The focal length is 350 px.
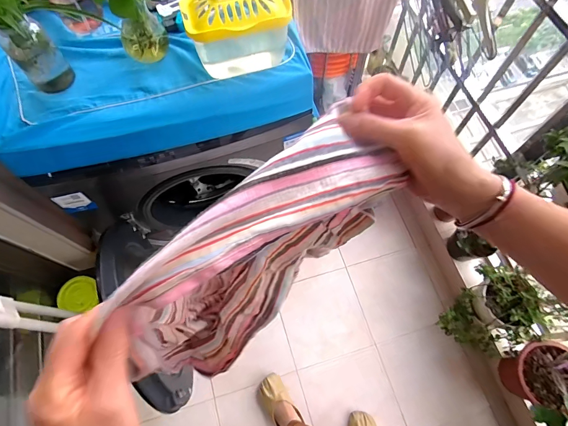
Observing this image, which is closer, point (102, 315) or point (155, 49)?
point (102, 315)

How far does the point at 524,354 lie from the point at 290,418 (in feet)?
2.380

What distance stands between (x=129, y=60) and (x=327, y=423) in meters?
1.166

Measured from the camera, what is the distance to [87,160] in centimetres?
67.7

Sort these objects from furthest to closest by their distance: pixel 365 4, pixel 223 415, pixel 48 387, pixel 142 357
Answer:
pixel 223 415 > pixel 365 4 > pixel 142 357 > pixel 48 387

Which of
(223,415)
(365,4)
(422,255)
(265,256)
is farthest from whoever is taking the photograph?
(422,255)

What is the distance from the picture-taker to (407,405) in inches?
46.11

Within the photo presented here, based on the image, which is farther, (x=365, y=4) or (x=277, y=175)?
(x=365, y=4)

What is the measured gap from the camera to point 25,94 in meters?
0.648

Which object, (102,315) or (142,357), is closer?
(102,315)

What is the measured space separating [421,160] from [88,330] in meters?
0.276

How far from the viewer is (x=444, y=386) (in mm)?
1192

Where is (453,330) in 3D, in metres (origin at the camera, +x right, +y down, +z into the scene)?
(0.573, 0.399, 1.174)

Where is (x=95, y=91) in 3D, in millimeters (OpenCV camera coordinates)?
(-358, -230, 661)

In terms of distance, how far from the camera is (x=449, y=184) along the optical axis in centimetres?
29.2

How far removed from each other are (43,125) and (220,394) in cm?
98.8

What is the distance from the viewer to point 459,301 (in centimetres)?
114.2

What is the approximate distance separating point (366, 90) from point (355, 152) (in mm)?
57

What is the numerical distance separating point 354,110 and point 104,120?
51.6 cm

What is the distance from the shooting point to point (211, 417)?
3.815 ft

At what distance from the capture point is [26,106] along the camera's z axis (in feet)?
2.093

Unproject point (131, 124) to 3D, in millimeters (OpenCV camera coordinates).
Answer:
(-285, -167, 651)

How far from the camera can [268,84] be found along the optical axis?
0.678m
